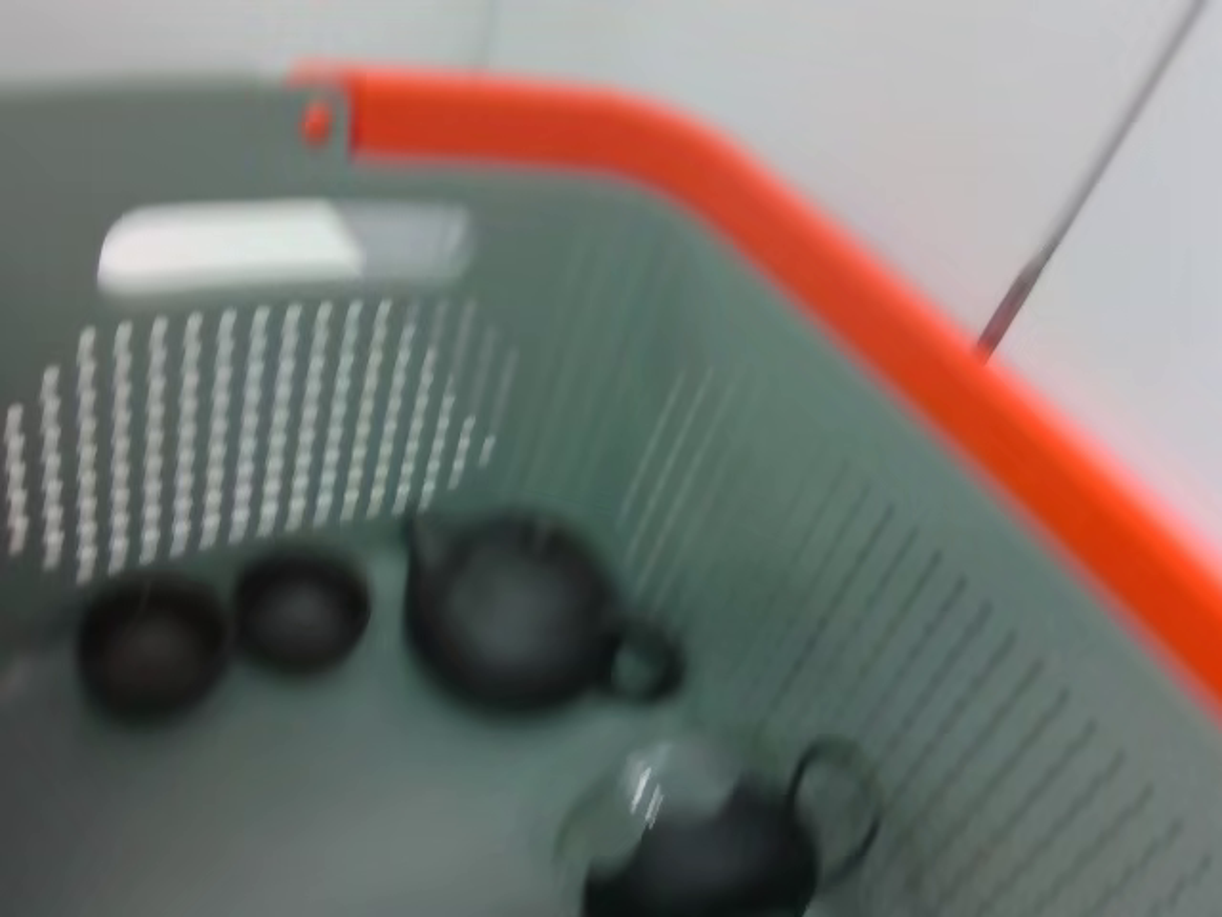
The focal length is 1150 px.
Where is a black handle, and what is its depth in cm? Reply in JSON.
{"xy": [638, 639], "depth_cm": 44.3}
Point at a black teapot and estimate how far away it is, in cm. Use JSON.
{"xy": [520, 625], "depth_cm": 40.2}
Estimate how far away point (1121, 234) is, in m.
0.321
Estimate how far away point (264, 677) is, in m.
0.403
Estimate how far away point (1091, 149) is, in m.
0.328
